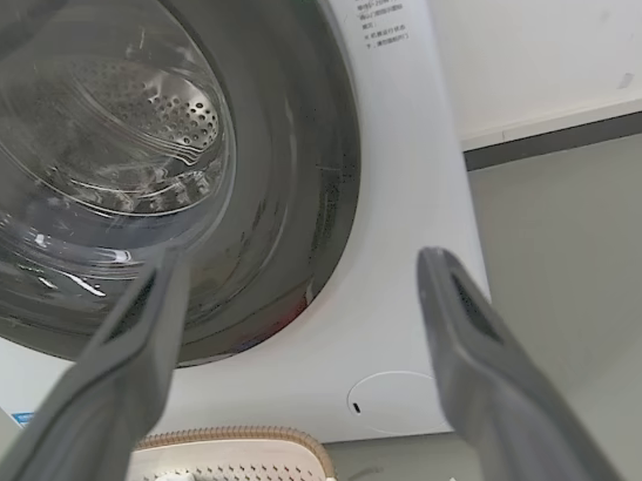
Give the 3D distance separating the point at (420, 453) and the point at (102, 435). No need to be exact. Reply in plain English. The actual distance between the point at (420, 453) and the point at (102, 435) is close to 26 inches.
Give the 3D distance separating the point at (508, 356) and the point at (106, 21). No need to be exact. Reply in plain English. The actual distance between the point at (508, 356) and the point at (106, 21) is close to 17 inches.
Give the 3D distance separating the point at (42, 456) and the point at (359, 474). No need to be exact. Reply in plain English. The actual distance between the point at (42, 456) and the point at (359, 474) is close to 26 inches.
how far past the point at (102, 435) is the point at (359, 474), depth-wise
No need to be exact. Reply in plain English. The distance from the camera to the point at (359, 474) exceeds that to the point at (102, 435) by 24 inches.
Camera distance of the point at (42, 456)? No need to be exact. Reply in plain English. The depth at the point at (42, 456) is 3 inches.
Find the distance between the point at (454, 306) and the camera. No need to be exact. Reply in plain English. From the viewpoint of this photo, the point at (454, 306) is 4 inches away.
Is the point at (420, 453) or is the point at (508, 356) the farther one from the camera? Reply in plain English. Depth comparison of the point at (420, 453) and the point at (508, 356): the farther is the point at (420, 453).
